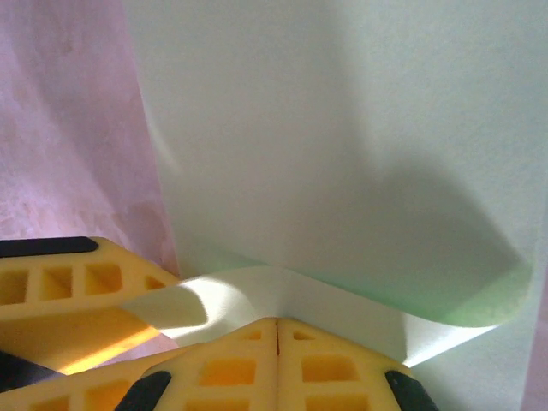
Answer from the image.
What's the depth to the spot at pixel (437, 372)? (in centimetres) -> 6.7 cm
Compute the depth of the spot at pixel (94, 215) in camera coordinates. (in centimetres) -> 15.4 cm
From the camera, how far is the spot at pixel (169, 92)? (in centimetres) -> 9.6 cm
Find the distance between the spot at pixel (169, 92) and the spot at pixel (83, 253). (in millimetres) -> 55 mm
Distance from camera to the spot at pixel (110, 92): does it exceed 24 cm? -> No
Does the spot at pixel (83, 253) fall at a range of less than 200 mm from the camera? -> Yes
